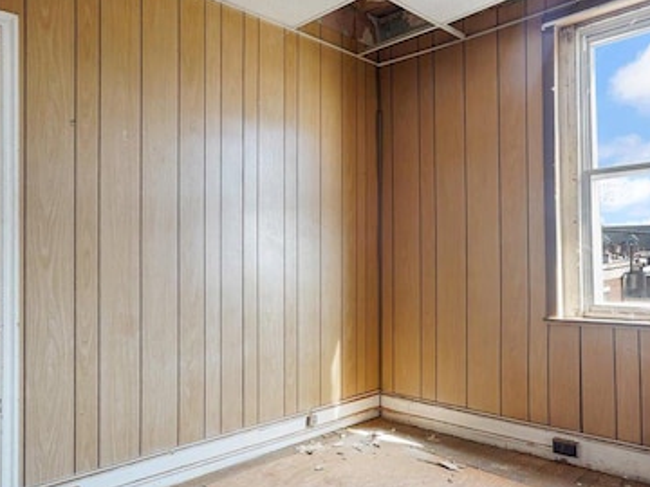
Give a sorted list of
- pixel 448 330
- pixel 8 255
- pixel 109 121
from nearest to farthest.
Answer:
pixel 8 255 → pixel 109 121 → pixel 448 330

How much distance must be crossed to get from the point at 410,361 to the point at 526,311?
0.92m

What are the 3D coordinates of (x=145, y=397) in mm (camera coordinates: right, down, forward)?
(-940, 802, 2537)

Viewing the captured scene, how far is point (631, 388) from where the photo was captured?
3000mm

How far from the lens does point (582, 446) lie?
10.3 feet

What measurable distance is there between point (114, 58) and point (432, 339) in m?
2.73

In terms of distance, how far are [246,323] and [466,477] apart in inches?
59.0

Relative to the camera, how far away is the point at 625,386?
9.89 ft

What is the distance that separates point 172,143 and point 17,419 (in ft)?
5.04

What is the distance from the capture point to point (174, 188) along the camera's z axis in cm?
269

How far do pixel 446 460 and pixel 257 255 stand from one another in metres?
1.68

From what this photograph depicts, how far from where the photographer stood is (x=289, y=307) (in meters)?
3.34

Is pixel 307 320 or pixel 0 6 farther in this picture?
pixel 307 320

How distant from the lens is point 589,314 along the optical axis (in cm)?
324

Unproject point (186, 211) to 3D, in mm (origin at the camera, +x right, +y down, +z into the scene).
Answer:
(-777, -175, 2753)

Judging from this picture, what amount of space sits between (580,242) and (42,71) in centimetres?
309

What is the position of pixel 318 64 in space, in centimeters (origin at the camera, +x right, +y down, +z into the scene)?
(-7, -125, 359)

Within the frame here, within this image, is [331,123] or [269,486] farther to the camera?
[331,123]

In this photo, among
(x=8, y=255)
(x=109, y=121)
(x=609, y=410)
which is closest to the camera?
(x=8, y=255)

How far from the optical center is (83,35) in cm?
233

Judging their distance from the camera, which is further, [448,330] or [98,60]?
[448,330]

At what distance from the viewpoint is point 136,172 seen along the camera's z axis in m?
2.53

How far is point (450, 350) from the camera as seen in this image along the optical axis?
3.63 metres
